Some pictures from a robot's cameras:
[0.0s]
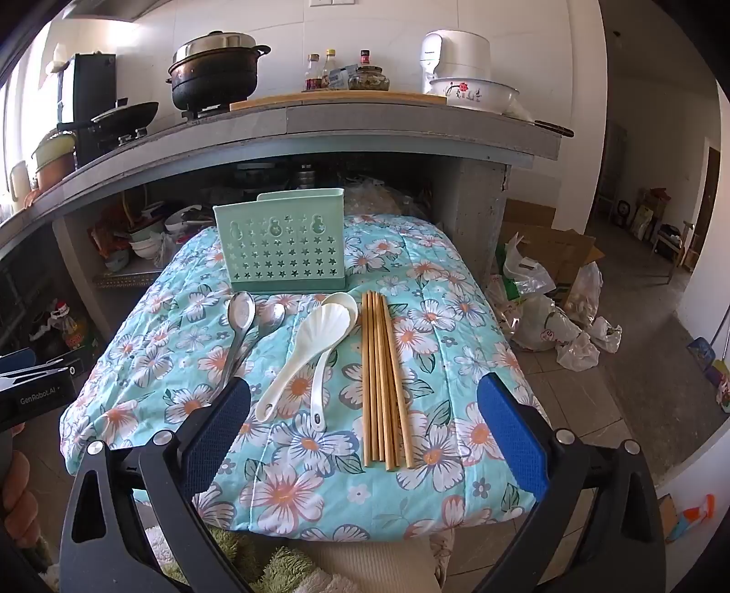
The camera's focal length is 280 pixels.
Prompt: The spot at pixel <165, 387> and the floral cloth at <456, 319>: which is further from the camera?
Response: floral cloth at <456, 319>

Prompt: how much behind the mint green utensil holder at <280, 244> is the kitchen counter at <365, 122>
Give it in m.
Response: 0.089

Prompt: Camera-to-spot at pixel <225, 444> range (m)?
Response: 0.083

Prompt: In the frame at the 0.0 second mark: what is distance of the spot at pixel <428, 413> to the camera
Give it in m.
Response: 0.249

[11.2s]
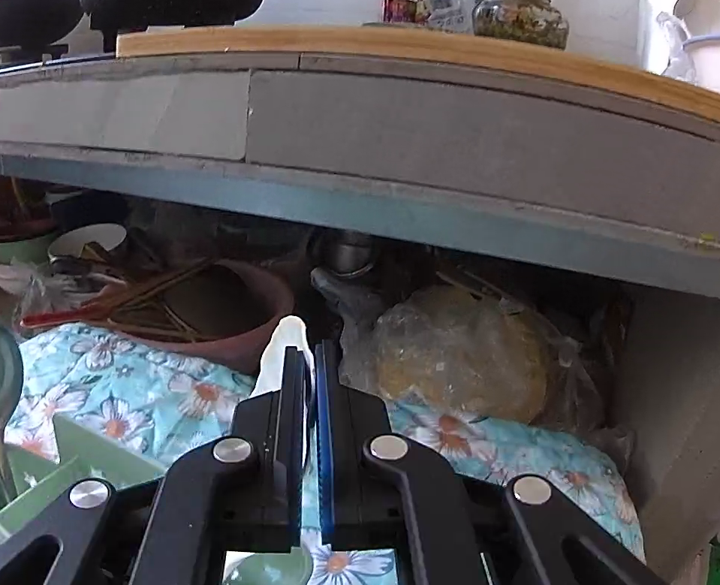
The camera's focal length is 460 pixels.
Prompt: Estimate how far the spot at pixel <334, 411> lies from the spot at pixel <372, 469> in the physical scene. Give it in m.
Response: 0.019

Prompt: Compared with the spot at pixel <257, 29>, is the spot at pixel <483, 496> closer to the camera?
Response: Yes

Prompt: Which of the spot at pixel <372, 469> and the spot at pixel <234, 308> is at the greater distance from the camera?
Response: spot at pixel <234, 308>

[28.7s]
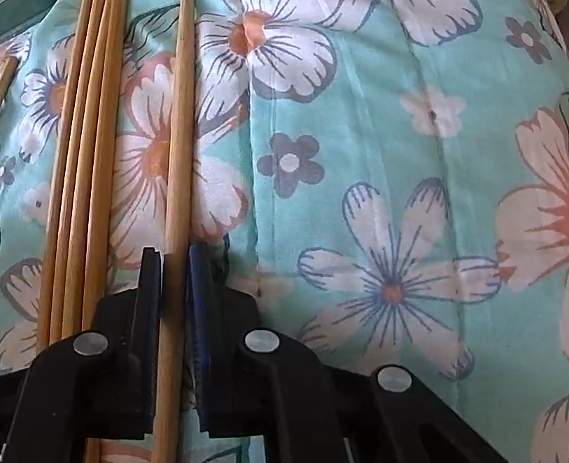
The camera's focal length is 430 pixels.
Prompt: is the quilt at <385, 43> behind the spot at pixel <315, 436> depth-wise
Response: Yes

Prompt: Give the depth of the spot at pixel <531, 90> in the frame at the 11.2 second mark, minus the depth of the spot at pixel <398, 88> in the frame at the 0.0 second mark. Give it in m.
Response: -0.623

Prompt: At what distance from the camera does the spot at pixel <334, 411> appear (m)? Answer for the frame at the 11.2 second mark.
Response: 0.095

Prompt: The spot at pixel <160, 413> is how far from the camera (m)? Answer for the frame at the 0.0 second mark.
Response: 0.232

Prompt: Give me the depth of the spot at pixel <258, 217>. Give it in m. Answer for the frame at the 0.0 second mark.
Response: 0.351

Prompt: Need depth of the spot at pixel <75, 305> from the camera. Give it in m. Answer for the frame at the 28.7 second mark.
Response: 0.131

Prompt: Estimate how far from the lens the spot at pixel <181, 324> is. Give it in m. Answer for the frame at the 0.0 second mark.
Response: 0.352

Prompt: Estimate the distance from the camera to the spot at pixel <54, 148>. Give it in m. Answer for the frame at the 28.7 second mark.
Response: 0.154

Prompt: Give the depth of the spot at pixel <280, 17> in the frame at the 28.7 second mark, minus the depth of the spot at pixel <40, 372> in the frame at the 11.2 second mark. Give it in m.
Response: -0.231

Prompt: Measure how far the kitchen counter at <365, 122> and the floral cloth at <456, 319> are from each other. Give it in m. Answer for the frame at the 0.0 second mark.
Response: 0.403

